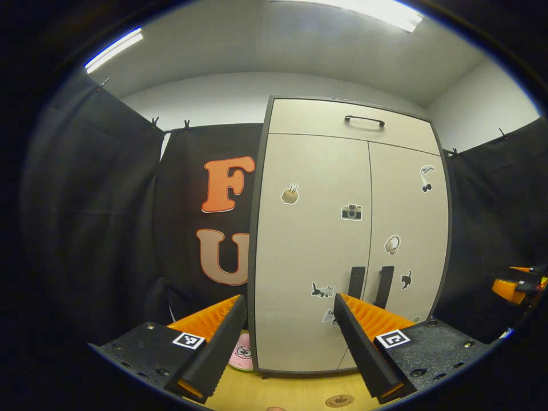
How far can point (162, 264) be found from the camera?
87.8 cm

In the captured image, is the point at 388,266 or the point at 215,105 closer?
the point at 388,266

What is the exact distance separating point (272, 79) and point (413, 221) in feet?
6.557

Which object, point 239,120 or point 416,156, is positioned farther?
point 239,120

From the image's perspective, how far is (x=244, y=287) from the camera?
86.2 cm

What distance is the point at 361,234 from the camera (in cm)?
37.5

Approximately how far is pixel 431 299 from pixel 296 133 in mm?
684

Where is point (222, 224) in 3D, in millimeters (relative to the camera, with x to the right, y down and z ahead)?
(-273, 113, 930)

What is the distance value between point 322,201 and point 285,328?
36.6 centimetres

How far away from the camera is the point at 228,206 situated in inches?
37.30

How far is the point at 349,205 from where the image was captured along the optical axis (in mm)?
391

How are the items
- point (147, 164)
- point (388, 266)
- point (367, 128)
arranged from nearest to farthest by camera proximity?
point (388, 266) < point (367, 128) < point (147, 164)

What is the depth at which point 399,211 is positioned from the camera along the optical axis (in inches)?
14.66

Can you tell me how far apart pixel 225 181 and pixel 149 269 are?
0.706m

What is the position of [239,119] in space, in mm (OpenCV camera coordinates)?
(-305, -819, 1358)

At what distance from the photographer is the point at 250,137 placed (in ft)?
3.373

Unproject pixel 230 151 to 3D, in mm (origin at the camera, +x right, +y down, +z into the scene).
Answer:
(-264, -361, 1019)

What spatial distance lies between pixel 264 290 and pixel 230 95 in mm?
1833

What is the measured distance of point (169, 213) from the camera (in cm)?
95.1

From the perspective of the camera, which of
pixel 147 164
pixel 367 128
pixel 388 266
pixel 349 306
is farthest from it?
pixel 147 164

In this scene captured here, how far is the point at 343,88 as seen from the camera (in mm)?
1504

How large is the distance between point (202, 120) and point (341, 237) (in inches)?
61.62

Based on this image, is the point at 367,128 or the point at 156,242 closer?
the point at 367,128
